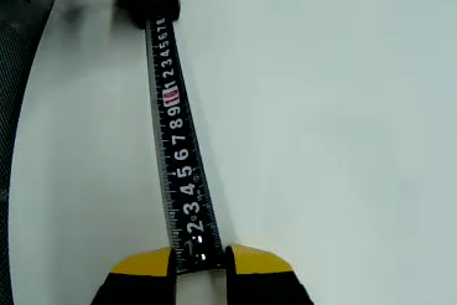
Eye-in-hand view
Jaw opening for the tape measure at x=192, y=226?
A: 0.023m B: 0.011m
A

